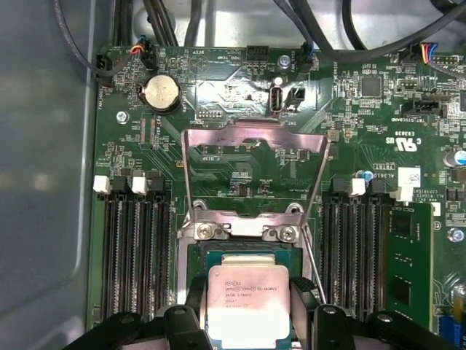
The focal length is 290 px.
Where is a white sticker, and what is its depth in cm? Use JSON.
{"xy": [408, 175], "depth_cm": 16.7}
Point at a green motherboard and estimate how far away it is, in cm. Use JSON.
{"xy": [390, 114], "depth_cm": 16.9}
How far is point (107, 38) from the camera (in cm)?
18.2
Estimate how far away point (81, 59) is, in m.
0.145
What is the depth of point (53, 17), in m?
0.133
